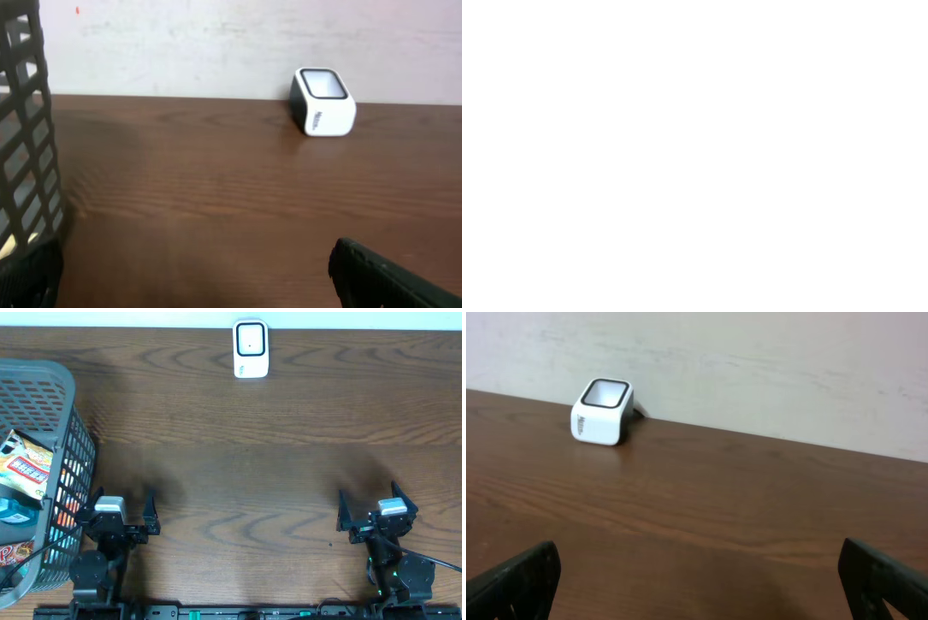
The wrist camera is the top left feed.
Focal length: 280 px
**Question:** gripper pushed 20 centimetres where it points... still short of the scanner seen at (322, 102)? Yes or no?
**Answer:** yes

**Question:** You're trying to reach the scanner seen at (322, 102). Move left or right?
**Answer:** right

